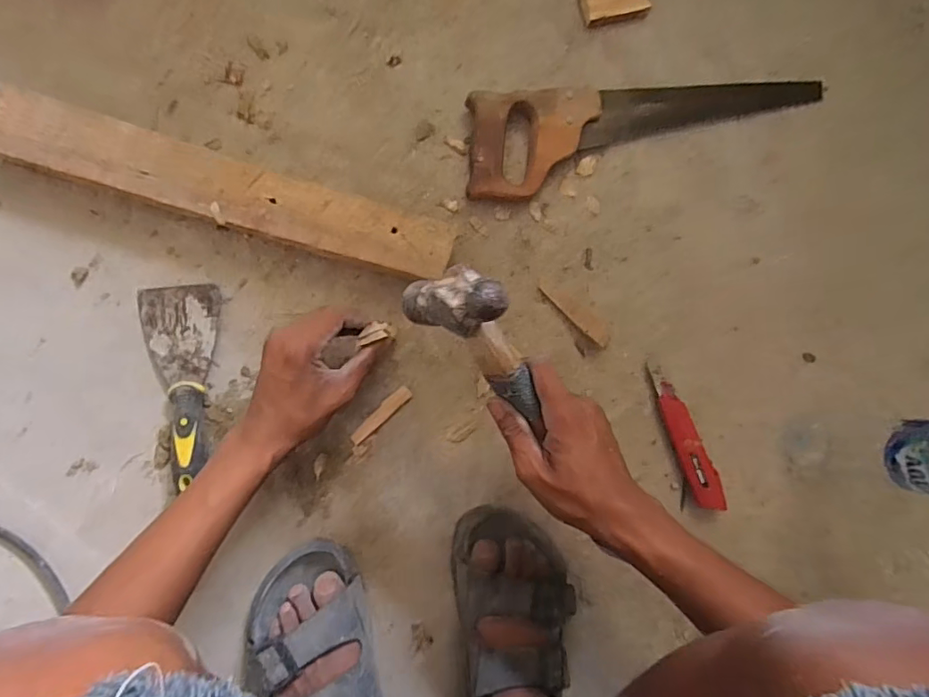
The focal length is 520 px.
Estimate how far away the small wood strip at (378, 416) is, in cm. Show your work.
Edge pixels: (352, 442), (409, 388)
Actual size across the line of sight ≈ 7.8 cm
Size in the image = sqrt((409 - 352)^2 + (442 - 388)^2) = 79 px
Depth = focal length * actual size / size in the image = 520 * 7.8 / 79 = 51.3 cm
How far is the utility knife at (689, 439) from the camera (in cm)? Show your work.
Edge pixels: (658, 368), (699, 508)
Actual size across the line of sight ≈ 15.8 cm
Size in the image = sqrt((699 - 658)^2 + (508 - 368)^2) = 146 px
Depth = focal length * actual size / size in the image = 520 * 15.8 / 146 = 56.3 cm
